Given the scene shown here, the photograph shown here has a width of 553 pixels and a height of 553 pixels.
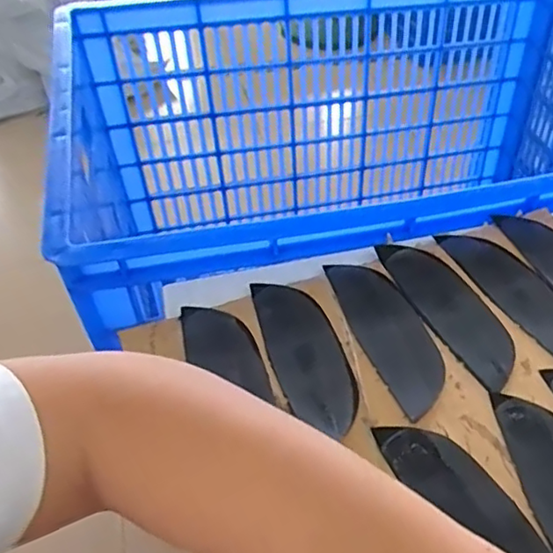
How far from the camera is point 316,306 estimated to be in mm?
428

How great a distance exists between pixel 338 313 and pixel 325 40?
551mm

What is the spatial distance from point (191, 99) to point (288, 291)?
49.9 centimetres

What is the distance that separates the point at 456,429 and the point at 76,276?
0.286 metres

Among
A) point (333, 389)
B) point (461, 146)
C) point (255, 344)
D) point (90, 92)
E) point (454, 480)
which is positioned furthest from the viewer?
point (461, 146)

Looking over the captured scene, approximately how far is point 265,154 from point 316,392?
0.629 meters

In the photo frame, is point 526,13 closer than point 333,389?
No

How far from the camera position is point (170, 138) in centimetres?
90.1

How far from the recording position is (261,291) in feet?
1.466

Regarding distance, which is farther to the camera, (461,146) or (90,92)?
(461,146)

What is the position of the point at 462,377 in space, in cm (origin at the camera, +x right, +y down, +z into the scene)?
(12.0, 6.5, 38.0)

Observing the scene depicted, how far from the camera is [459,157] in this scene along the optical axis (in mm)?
1021

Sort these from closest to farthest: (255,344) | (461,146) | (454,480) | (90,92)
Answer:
(454,480) → (255,344) → (90,92) → (461,146)

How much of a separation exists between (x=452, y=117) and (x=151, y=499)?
87.2 cm

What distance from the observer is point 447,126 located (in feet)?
3.212

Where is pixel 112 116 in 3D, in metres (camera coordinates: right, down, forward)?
(-0.215, -0.213, 0.860)

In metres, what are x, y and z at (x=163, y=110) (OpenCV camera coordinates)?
(-0.149, -0.225, 0.865)

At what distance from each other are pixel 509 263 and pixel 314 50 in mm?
524

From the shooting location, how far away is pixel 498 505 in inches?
12.44

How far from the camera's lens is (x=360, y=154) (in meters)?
0.978

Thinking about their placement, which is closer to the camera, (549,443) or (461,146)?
(549,443)

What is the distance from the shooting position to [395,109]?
36.98 inches

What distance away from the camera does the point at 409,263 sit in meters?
0.451
